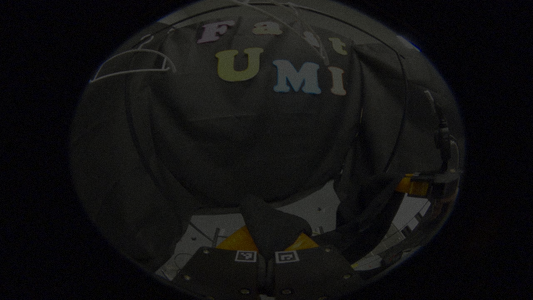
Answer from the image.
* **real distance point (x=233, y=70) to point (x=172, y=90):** 432 millimeters.
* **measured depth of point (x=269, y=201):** 1321 millimeters.
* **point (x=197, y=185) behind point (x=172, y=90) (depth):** 383 millimeters.
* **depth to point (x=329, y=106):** 908 millimeters.
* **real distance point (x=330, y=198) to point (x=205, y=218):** 1468 millimeters.
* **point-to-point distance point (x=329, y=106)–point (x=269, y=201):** 1188 millimeters.
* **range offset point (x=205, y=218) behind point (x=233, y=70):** 508 millimeters.
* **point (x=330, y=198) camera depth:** 1379 millimeters.
